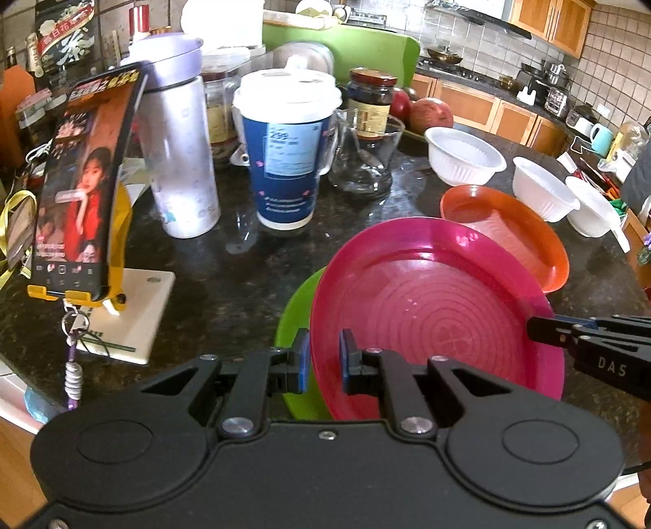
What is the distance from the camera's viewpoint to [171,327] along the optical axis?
22.6 centimetres

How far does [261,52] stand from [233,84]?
11.9 cm

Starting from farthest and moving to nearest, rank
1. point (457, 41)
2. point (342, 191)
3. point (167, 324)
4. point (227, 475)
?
point (457, 41) > point (342, 191) > point (167, 324) > point (227, 475)

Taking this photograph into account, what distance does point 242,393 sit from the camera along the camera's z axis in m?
0.072

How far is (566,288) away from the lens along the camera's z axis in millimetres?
305

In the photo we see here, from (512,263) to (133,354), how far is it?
313 millimetres

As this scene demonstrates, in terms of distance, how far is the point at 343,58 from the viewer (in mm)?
576

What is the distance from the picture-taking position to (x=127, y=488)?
3.4cm

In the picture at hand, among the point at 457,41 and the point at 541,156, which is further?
the point at 457,41

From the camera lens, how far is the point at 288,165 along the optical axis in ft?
0.826

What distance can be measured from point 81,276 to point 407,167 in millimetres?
437

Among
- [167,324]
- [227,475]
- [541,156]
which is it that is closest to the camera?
[227,475]

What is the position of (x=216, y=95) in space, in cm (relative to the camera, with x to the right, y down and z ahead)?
(-14.4, -21.9, 32.5)

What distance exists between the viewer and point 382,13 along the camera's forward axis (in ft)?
7.125

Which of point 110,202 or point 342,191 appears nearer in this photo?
point 110,202

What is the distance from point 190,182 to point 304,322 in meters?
0.168

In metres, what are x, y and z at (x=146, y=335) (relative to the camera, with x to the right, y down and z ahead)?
(-0.150, 0.057, 0.213)

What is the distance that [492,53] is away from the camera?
2.197m

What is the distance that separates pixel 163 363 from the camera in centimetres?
20.4

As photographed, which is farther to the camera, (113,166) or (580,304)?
(580,304)

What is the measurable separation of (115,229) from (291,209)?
0.173 meters

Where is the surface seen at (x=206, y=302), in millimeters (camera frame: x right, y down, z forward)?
(-107, 31, 248)

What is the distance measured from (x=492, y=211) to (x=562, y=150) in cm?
272.1
